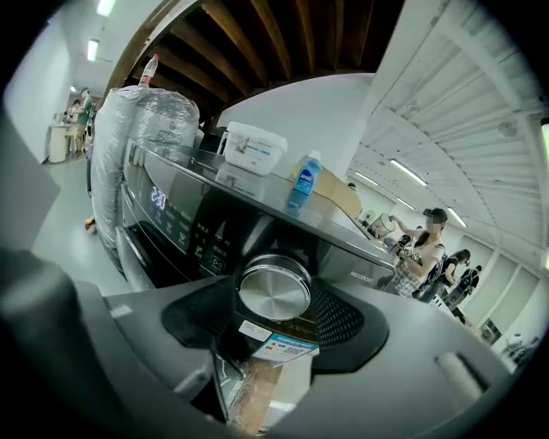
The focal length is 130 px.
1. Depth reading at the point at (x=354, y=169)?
Roughly 194.6 inches from the viewpoint.
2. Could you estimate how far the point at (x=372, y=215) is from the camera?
221.9 inches or so.
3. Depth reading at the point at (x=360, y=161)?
Approximately 168.2 inches.
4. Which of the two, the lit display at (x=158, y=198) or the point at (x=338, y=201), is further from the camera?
I'd go with the point at (x=338, y=201).
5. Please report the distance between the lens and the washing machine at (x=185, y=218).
4.9 inches from the camera.
